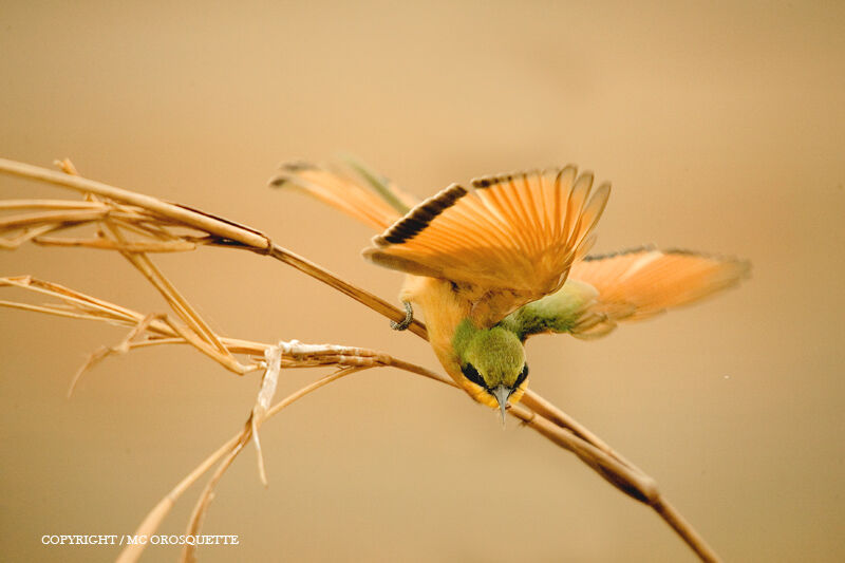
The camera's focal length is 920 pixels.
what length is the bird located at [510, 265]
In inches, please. 6.1
